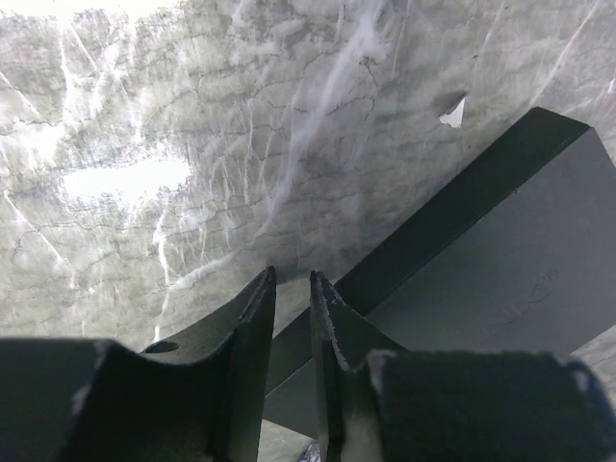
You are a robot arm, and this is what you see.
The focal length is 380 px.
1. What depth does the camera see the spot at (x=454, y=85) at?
About 12.2 centimeters.
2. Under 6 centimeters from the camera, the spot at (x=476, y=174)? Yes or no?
No.
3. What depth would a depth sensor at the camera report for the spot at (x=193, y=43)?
About 10.5 centimeters.
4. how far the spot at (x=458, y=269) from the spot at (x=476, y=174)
About 3.4 centimeters.
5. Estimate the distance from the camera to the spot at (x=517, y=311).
About 14.5 centimeters.
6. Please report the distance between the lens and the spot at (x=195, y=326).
About 8.9 centimeters.
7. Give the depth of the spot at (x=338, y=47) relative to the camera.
About 11.1 centimeters.
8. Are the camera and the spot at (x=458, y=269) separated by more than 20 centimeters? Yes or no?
No.
